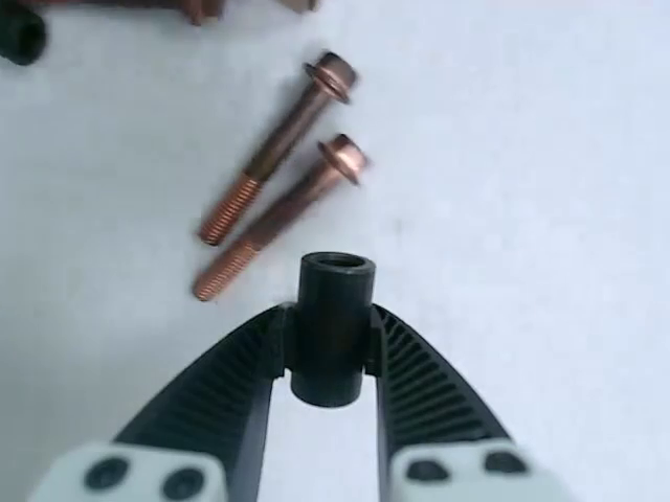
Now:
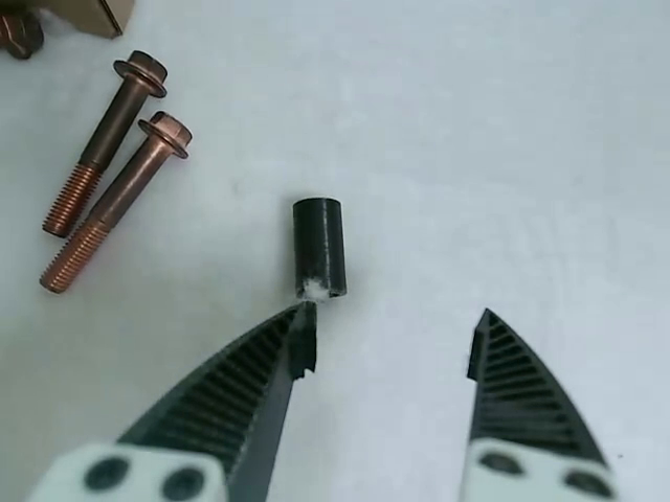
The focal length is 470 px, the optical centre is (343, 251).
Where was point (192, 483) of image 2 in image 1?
on the gripper
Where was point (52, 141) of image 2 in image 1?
[213, 126]
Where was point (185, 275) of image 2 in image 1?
hidden
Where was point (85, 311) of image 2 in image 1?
[225, 319]
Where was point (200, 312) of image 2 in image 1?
hidden
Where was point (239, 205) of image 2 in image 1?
[396, 246]
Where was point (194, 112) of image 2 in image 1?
[371, 124]
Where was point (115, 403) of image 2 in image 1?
hidden
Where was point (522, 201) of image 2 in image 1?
out of view
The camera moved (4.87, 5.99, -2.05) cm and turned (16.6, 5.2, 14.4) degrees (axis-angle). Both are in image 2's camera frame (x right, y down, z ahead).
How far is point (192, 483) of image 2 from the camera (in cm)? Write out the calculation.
In image 1: it moves with the camera, so can't triangulate
Estimated depth ≈ 7.2 cm
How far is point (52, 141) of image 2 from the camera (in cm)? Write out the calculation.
In image 1: (213, 126)
Lens distortion: small
Without the rotation = (213, 126) rotated by (-16.6, -5.2, -14.4) degrees = (159, 304)
Disparity in y = 304 − 141 = 163 px
Pixels from centre = 304 − 251 = 53 px
Depth = (focal length × move down − pixels from centre × move ahead) ÷ disparity = (470 × 5.99 − 53 × (-2.05)) ÷ 163 = (2815.3 − (-108.65)) ÷ 163 = 2923.95 ÷ 163 = 17.9 cm
